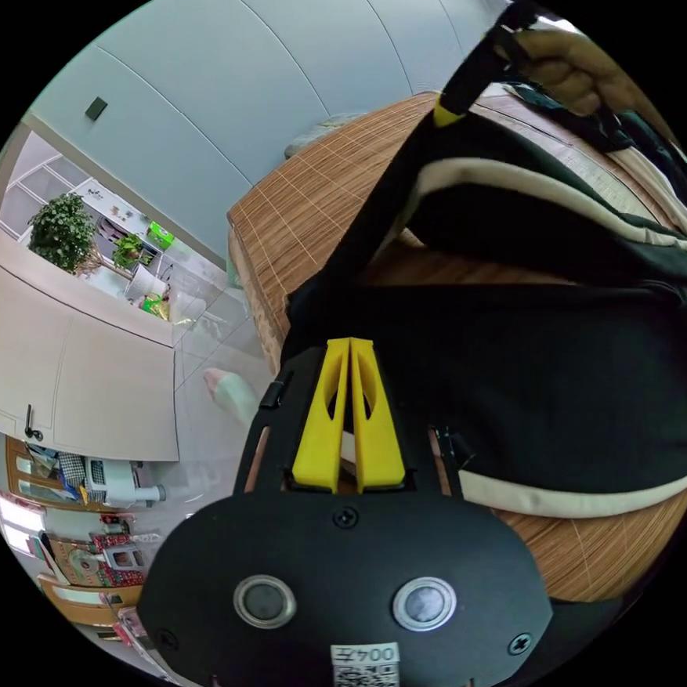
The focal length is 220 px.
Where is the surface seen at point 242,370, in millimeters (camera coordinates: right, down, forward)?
(-656, 177, 1341)

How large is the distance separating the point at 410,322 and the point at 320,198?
0.357 meters

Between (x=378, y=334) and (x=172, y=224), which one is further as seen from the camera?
(x=172, y=224)

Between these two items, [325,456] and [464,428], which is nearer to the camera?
[325,456]

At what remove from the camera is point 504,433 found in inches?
7.26

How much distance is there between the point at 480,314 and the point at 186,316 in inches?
92.76

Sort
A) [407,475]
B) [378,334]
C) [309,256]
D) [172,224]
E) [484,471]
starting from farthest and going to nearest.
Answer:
[172,224] → [309,256] → [378,334] → [484,471] → [407,475]

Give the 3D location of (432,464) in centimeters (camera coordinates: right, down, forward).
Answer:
(2.9, 3.9, 6.2)

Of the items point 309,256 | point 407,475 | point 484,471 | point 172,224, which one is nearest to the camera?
point 407,475

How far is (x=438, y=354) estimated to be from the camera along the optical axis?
0.238m

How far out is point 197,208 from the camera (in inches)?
37.43

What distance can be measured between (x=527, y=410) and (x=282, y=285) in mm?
403

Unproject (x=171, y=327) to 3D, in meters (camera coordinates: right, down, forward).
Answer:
(-1.688, -0.155, 1.776)

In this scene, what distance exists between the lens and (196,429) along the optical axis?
51.08 inches

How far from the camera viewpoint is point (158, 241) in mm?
2630

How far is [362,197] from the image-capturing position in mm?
377

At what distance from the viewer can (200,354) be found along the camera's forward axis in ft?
5.073

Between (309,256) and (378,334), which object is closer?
(378,334)

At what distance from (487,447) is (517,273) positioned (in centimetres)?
21.8

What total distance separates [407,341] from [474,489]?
0.609 ft

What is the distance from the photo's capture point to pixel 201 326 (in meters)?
1.679

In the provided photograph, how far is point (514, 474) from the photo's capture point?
16.6 cm

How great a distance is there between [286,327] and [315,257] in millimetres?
133
